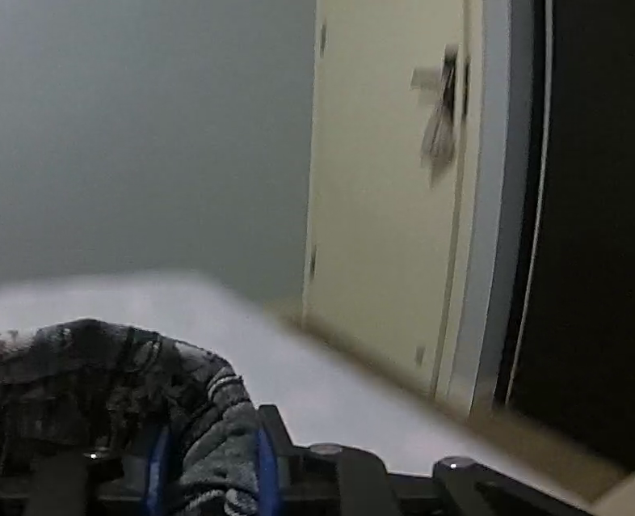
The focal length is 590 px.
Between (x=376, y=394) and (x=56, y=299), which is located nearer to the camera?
(x=376, y=394)

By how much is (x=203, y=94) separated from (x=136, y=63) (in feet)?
1.000

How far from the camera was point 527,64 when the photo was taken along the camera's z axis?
1.623 meters

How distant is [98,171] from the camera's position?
203.6cm

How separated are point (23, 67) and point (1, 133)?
0.243 metres

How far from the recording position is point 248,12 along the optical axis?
227.8 centimetres

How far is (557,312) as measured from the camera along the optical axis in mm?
1533

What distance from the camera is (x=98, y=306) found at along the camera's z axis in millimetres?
1135

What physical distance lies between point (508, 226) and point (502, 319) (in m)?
0.297

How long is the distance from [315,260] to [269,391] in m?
1.716

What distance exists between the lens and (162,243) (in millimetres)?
2254

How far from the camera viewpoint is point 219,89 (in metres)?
2.286

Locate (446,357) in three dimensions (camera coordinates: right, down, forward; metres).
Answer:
(0.434, 0.325, 1.961)

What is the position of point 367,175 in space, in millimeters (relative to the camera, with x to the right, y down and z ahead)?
(189, -302, 2201)

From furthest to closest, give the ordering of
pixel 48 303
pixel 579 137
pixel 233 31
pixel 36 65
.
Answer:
pixel 233 31 → pixel 36 65 → pixel 579 137 → pixel 48 303

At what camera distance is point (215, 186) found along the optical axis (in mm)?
2358

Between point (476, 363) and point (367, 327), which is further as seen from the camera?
point (367, 327)

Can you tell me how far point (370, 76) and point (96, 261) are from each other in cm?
120.2

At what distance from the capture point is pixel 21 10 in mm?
1749

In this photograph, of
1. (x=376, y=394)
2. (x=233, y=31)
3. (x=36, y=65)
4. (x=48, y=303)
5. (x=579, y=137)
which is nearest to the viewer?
(x=376, y=394)

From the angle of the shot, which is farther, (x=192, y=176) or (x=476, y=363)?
(x=192, y=176)

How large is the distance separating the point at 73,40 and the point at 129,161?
491mm

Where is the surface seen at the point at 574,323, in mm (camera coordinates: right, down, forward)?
(686, 163, 1486)
